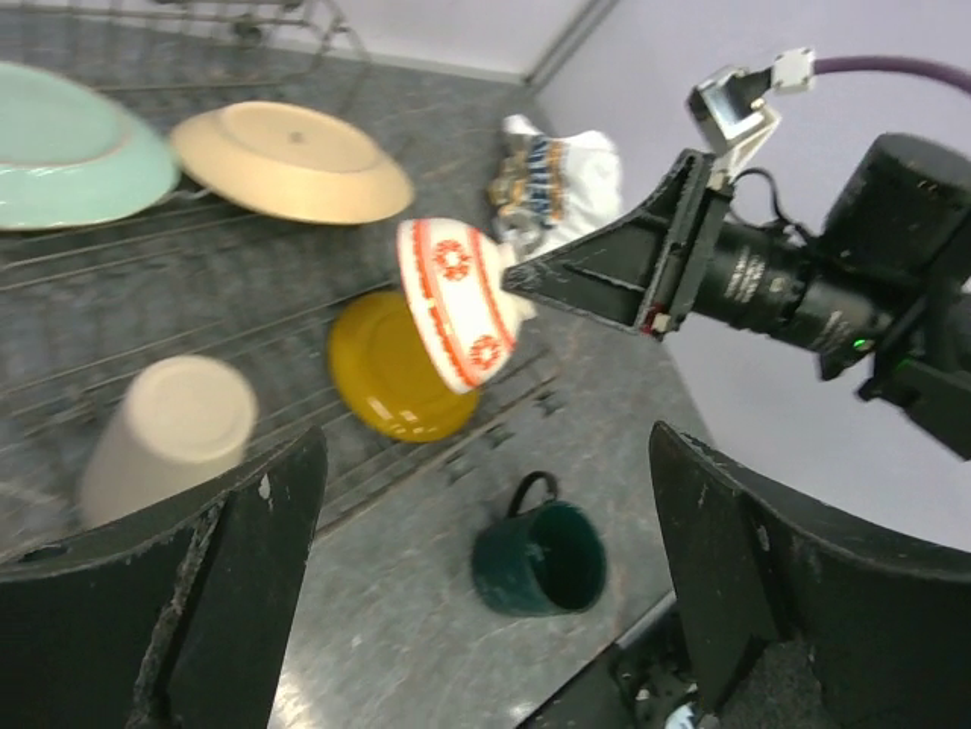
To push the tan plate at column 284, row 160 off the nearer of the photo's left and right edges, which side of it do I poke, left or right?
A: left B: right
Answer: B
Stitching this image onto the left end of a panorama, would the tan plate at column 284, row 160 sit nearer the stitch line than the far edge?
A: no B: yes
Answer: A
